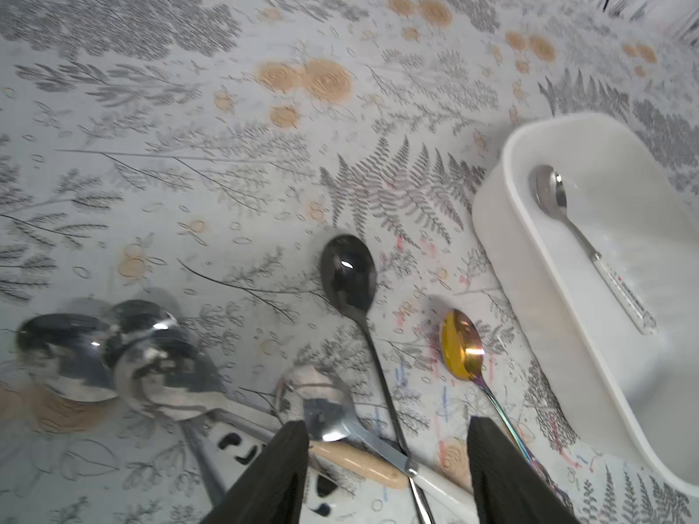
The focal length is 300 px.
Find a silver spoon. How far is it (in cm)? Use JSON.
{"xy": [551, 199], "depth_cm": 27.3}
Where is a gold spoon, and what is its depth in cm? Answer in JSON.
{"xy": [464, 353], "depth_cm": 20.3}
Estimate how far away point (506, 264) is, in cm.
22.6
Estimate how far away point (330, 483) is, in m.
0.165
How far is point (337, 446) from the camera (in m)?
0.177
